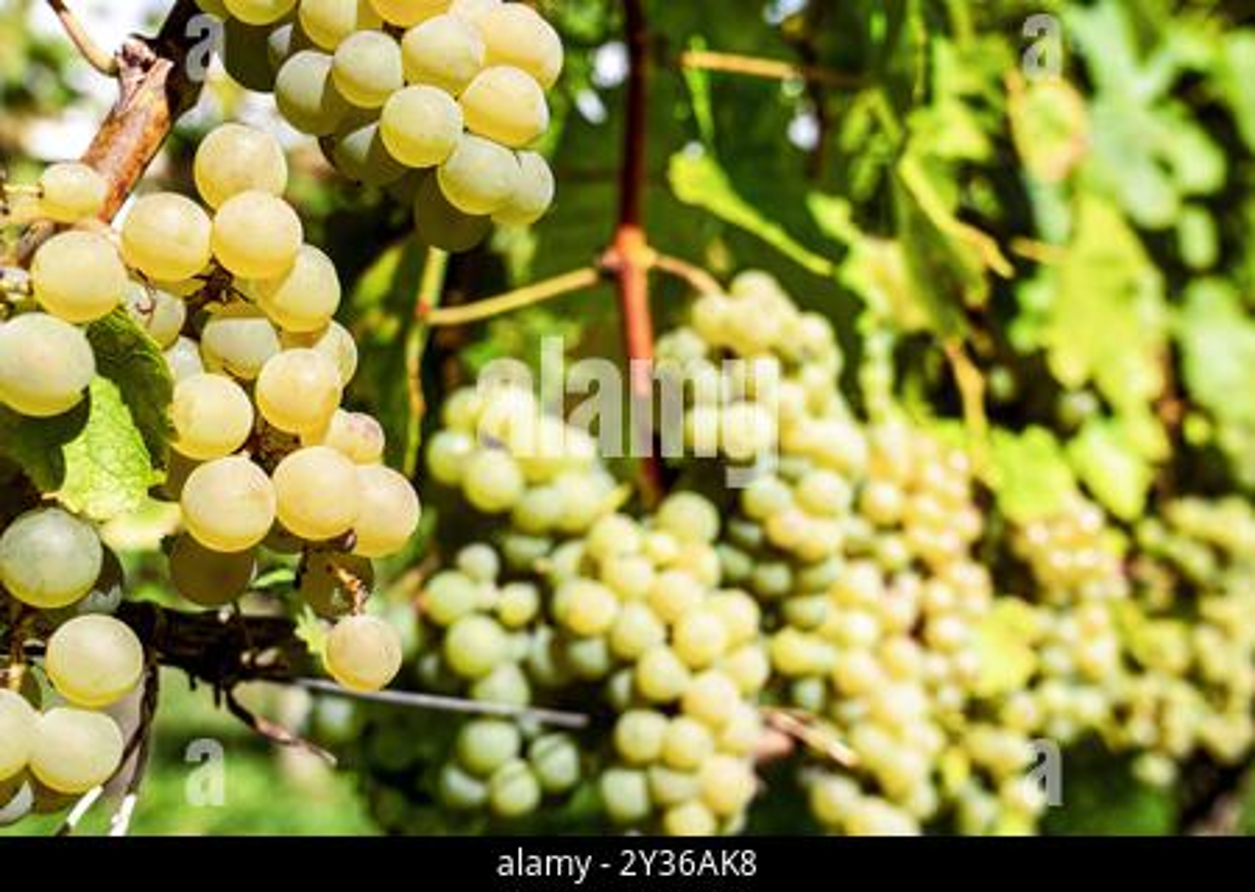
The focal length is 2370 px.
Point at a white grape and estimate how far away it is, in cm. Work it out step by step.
Position in the image: (93, 662)
Edge pixels: (46, 664), (143, 656)
Apparent size = sqrt((143 - 46)^2 + (664 - 656)^2) = 97 px
Actual size ≈ 1.6 cm
Distance from the camera = focal length * actual size / apparent size = 2370 * 1.6 / 97 = 39.1 cm
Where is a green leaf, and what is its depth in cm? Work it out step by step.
Position in the image: (1108, 310)
Edge pixels: (1091, 196), (1119, 408)
Apparent size = sqrt((1119 - 1091)^2 + (408 - 196)^2) = 214 px
Actual size ≈ 6.9 cm
Distance from the camera = focal length * actual size / apparent size = 2370 * 6.9 / 214 = 76.4 cm
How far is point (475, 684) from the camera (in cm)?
56.1
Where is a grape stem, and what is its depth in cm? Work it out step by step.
Position in the image: (768, 68)
Edge pixels: (681, 57), (860, 82)
Apparent size = sqrt((860 - 681)^2 + (82 - 57)^2) = 181 px
Actual size ≈ 4.9 cm
Distance from the camera = focal length * actual size / apparent size = 2370 * 4.9 / 181 = 64.2 cm
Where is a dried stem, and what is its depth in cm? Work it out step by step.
Position in the image: (514, 299)
Edge pixels: (425, 321), (601, 274)
Apparent size = sqrt((601 - 425)^2 + (321 - 274)^2) = 182 px
Actual size ≈ 4.7 cm
Distance from the camera = focal length * actual size / apparent size = 2370 * 4.7 / 182 = 61.2 cm
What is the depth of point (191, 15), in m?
0.408
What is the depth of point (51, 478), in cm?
38.3
